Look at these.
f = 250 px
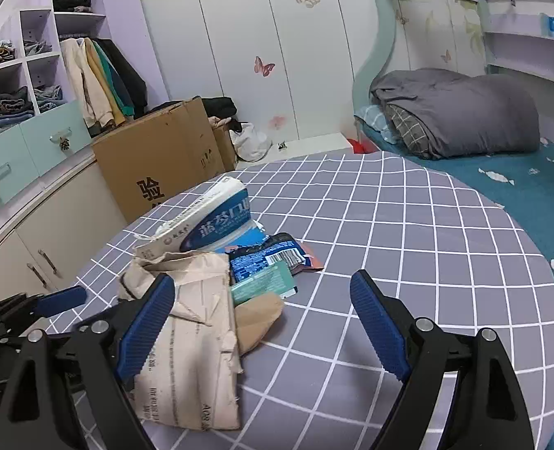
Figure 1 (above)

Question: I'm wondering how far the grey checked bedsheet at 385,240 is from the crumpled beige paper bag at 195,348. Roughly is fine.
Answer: approximately 19 centimetres

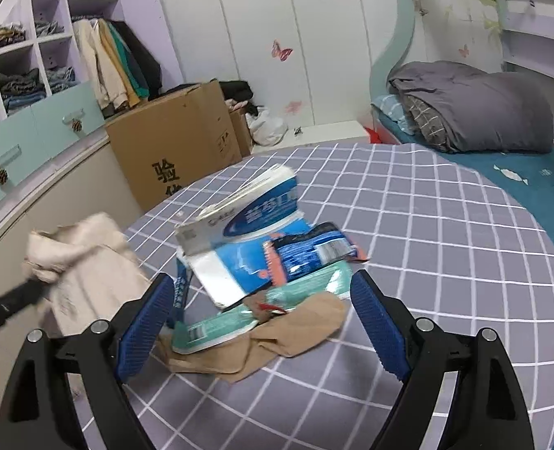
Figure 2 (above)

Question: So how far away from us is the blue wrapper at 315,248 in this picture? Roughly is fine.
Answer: approximately 21 centimetres

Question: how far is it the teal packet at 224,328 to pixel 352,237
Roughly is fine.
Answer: approximately 15 centimetres

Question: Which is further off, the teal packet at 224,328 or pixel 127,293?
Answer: the teal packet at 224,328

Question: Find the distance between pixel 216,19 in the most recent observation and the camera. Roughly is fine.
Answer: approximately 107 centimetres

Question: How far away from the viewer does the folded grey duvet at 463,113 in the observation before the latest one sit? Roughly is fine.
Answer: approximately 75 centimetres

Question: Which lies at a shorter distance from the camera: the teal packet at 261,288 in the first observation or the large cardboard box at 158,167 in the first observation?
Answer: the teal packet

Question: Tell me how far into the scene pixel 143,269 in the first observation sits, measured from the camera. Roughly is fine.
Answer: approximately 18 centimetres

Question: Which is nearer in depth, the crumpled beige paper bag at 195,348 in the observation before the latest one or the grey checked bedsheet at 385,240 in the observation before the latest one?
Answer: the crumpled beige paper bag

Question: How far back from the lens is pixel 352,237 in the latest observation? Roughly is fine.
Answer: approximately 24 centimetres

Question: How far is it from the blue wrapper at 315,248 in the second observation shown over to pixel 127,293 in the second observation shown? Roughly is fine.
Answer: approximately 15 centimetres

